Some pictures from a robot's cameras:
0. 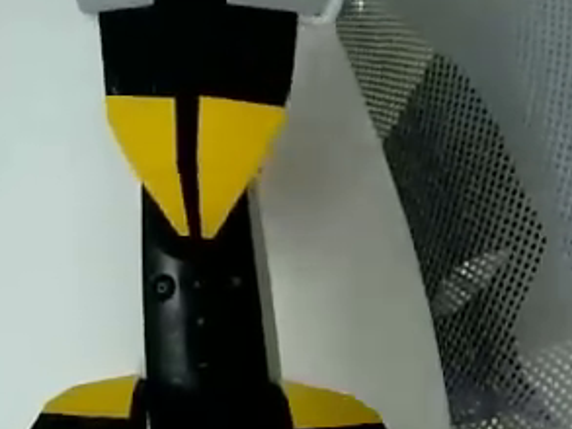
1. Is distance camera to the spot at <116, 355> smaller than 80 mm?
No
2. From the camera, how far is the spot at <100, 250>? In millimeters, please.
142
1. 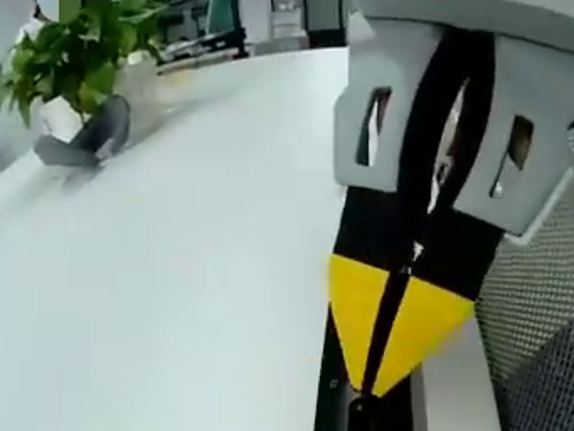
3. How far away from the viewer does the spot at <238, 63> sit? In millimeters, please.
1319
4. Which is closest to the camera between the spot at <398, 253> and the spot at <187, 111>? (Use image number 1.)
spot at <398, 253>
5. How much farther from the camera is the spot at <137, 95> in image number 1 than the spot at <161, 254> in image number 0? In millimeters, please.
438
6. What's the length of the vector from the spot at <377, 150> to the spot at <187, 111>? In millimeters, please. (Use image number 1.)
627
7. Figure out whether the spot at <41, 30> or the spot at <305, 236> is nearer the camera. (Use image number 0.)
spot at <305, 236>
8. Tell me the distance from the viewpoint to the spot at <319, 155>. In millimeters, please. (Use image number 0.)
172
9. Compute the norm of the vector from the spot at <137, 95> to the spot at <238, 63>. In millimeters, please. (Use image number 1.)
860
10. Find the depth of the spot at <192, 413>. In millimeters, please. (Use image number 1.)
144
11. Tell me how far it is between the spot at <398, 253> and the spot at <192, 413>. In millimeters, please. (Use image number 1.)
119
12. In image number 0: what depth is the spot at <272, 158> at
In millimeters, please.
168
